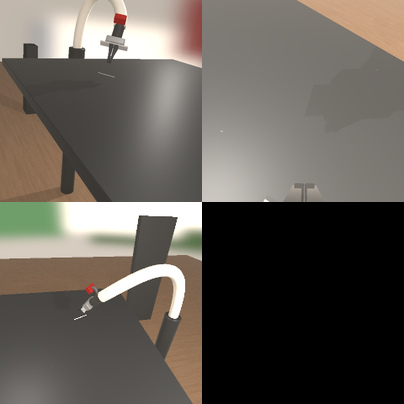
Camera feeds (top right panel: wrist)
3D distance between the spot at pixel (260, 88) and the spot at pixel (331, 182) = 6.4 inches
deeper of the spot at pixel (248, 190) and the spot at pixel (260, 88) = The spot at pixel (260, 88)
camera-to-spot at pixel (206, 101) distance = 10.8 inches
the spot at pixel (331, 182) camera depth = 8.3 inches
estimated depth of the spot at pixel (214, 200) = 7.4 inches
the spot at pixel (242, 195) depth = 7.6 inches
